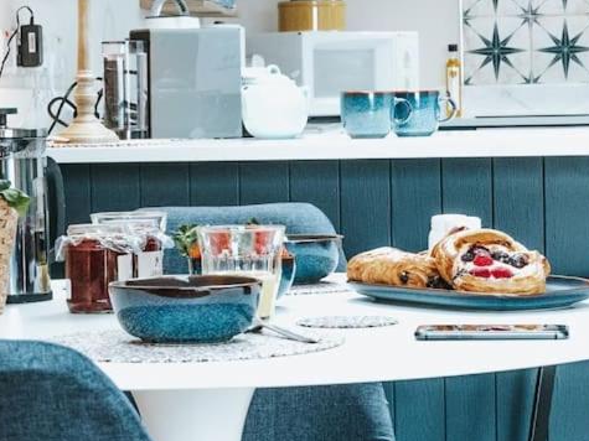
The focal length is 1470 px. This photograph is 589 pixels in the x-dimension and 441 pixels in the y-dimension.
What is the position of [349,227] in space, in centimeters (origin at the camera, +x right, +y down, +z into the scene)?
(11, 1, 293)

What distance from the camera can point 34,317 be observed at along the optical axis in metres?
1.72

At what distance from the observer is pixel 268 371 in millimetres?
1349

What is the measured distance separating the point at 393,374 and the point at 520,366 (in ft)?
0.47

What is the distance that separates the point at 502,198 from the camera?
2.90 metres

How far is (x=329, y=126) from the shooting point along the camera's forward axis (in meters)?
5.20

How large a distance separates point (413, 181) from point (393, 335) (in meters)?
1.38

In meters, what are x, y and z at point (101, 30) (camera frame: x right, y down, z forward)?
(-0.64, -0.63, 4.85)

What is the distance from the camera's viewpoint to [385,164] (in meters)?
2.93

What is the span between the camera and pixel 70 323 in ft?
5.45

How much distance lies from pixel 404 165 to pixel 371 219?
0.13 meters

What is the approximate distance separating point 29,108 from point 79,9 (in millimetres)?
658

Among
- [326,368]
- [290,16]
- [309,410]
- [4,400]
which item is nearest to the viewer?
[4,400]

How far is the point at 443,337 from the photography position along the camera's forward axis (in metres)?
1.51

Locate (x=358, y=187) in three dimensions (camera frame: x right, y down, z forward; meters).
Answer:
(0.13, -0.07, 2.93)

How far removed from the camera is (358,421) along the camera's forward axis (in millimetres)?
2207

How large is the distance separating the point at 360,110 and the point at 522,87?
12.8 feet

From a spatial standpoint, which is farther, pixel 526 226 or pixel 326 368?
pixel 526 226

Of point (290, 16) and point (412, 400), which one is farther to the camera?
point (290, 16)

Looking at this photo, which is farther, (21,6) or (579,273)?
(21,6)

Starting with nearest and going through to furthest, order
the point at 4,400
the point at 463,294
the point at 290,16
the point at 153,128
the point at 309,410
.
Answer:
the point at 4,400 → the point at 463,294 → the point at 309,410 → the point at 153,128 → the point at 290,16

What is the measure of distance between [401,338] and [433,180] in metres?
1.40

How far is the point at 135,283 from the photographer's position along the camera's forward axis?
5.07ft
